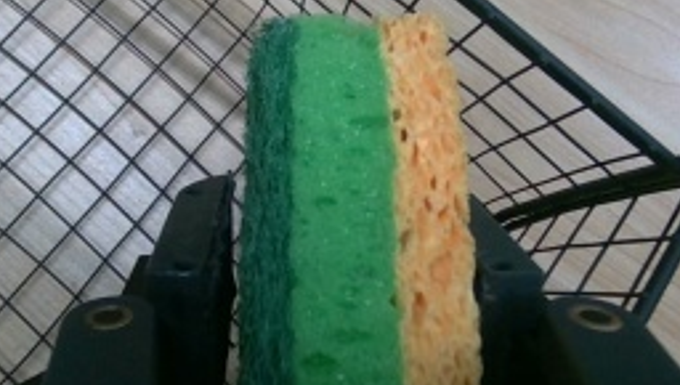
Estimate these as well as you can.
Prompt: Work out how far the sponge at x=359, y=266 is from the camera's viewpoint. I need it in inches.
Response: 2.6 inches.

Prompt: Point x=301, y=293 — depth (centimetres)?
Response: I'd say 6.3 centimetres.

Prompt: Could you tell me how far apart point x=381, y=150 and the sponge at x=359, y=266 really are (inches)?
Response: Best guess: 0.6 inches.

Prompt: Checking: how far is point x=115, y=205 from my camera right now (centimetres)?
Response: Roughly 15.6 centimetres from the viewpoint.

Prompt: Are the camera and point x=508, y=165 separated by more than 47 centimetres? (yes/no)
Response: no

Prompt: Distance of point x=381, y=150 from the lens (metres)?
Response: About 0.070 metres.

